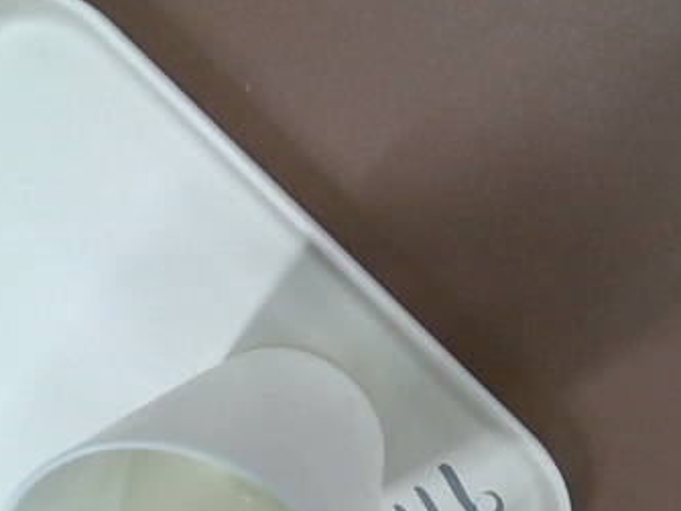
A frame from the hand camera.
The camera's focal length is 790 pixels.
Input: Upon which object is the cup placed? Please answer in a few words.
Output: On the tray.
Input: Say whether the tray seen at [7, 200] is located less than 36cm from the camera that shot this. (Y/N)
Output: Y
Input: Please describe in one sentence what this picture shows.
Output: A white cup stands on a white tray with rounded corners and dark grey markings near one corner, and the tray rests on a brown surface.
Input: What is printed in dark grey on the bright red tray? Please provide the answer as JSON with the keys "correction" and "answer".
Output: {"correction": "The tray is white, not bright red.", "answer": "Partly visible markings that resemble lettering are near its corner."}
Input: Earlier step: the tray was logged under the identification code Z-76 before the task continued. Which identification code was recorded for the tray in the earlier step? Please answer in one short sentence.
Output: The recorded identification code was Z-76.
